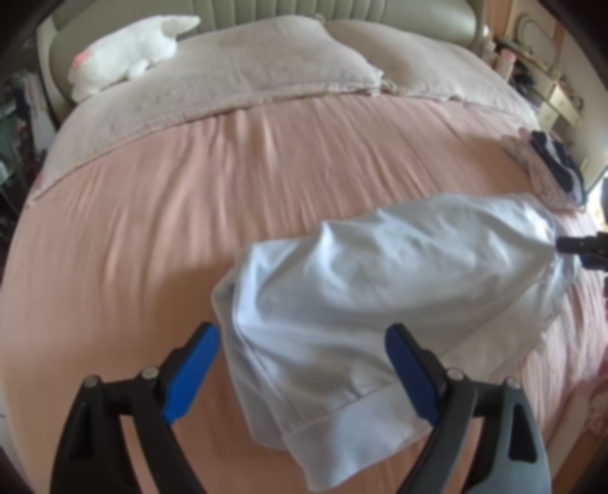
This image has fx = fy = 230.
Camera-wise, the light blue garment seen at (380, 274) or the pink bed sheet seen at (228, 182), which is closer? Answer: The light blue garment is closer.
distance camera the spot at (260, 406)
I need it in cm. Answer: Around 11.2 centimeters.
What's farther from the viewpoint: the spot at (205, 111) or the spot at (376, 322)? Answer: The spot at (205, 111).
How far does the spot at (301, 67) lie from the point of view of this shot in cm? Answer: Roughly 25.0 centimeters.
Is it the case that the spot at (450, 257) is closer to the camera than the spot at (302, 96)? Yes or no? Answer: Yes
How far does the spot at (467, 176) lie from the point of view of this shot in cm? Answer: 21.7 centimeters from the camera.
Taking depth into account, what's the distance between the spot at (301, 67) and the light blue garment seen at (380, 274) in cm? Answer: 30.8 centimeters or so.
